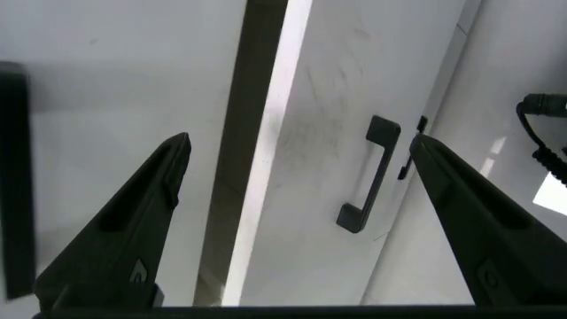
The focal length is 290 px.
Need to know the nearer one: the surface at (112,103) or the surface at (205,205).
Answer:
The surface at (112,103).
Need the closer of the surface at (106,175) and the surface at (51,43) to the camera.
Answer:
The surface at (51,43).
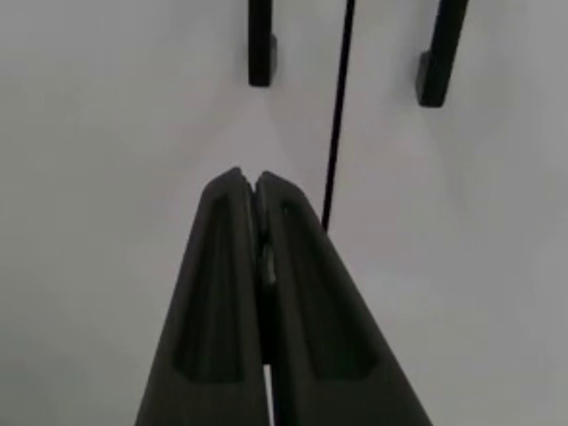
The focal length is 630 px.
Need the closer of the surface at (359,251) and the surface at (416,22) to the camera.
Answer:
The surface at (416,22).
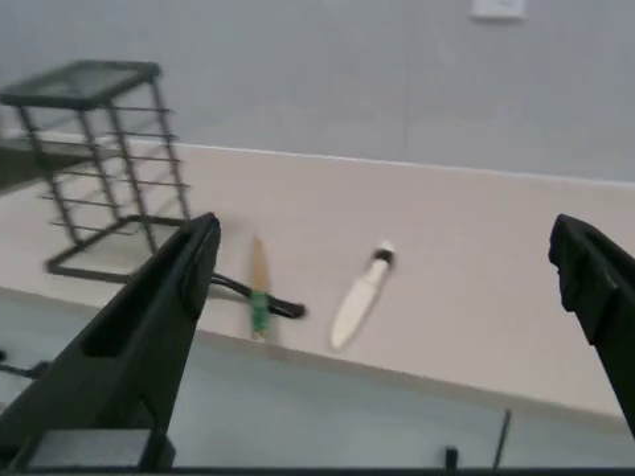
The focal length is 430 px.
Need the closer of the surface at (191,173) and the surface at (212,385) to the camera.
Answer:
The surface at (212,385).
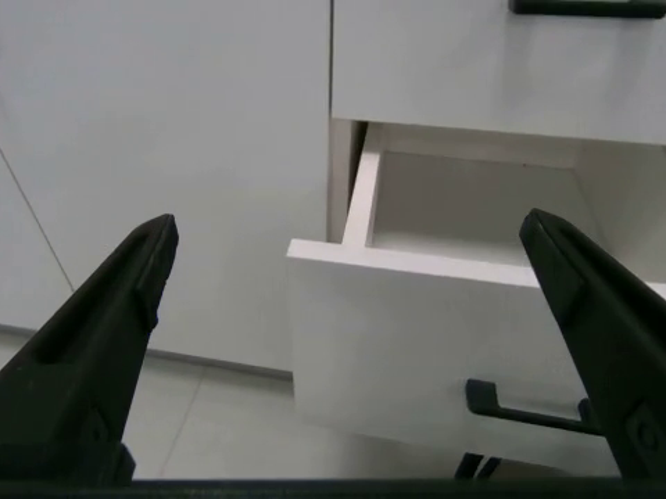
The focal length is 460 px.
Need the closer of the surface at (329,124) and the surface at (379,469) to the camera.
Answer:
The surface at (329,124).
